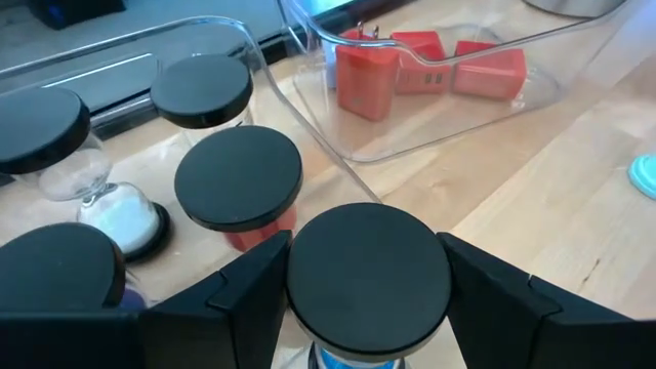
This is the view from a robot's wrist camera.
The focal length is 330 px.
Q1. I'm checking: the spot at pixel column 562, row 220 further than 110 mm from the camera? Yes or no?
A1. Yes

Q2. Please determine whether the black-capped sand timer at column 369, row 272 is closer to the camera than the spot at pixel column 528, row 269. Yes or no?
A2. Yes

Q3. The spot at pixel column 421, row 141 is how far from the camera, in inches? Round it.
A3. 11 in

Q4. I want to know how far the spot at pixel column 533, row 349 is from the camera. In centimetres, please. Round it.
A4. 6 cm

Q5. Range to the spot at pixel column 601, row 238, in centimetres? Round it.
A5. 22 cm

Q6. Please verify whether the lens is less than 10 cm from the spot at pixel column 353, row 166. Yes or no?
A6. No

